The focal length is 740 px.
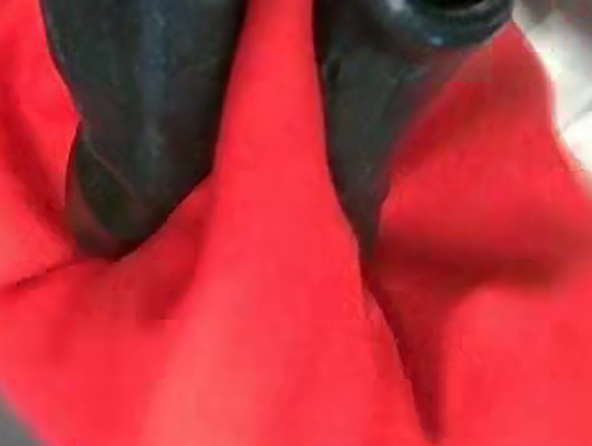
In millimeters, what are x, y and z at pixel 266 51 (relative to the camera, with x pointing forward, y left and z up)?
(58, 2, 13)

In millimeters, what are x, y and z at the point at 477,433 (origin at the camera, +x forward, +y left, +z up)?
(88, -21, -25)

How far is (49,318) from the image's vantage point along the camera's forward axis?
8.8cm

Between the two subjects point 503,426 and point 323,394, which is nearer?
point 323,394

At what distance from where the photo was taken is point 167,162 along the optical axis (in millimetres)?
63

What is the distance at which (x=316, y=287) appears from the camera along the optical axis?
0.06 meters

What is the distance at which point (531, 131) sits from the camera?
10.5 cm

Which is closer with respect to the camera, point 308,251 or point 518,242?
point 308,251

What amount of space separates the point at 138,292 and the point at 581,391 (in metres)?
0.06

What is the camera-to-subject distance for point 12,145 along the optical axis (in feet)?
0.31

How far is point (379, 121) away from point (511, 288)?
0.04 metres

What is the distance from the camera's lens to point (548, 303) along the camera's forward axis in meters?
0.09

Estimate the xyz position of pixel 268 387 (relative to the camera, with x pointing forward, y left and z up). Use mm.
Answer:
(64, 2, -15)

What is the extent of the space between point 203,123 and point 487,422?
52mm

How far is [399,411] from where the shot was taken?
8.3cm

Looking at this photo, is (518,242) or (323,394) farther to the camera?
(518,242)

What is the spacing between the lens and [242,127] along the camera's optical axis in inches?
2.32

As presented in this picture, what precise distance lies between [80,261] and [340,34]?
0.05 meters

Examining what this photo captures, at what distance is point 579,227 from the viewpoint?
10.1cm

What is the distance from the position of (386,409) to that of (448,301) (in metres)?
0.02
